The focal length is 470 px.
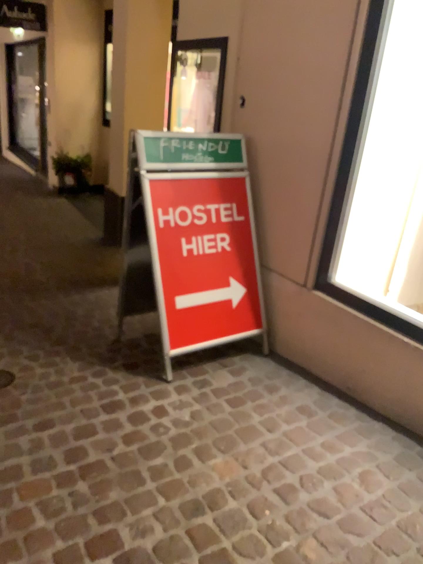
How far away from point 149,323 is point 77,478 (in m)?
1.26

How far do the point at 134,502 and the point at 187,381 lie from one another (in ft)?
2.56

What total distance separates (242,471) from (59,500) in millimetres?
627

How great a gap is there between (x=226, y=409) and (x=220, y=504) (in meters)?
0.53

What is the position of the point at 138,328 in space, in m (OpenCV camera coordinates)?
(-0.43, 0.31, 2.79)

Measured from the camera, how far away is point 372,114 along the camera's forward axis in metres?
2.14

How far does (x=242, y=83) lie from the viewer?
2562mm

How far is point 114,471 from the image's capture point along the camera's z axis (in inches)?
65.9

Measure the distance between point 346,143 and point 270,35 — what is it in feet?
2.38

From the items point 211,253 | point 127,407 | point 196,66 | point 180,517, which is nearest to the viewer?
point 180,517

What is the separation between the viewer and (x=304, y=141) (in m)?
2.25

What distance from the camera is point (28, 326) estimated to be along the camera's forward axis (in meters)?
2.77

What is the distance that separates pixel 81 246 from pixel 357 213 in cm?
274

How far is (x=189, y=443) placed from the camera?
6.01 feet

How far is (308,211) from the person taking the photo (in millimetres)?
2301

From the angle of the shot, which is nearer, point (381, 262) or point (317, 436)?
point (317, 436)

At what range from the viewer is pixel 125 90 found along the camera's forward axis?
429cm

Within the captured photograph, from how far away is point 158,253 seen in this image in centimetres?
221

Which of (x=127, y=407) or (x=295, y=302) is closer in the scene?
(x=127, y=407)

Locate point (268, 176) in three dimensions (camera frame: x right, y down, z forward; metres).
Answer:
(0.30, -0.52, 2.46)

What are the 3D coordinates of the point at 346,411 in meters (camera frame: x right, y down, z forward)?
(0.58, 0.59, 2.03)

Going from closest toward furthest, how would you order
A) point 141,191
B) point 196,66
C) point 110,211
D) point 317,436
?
point 317,436
point 141,191
point 196,66
point 110,211

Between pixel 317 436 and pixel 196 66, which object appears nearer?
pixel 317 436
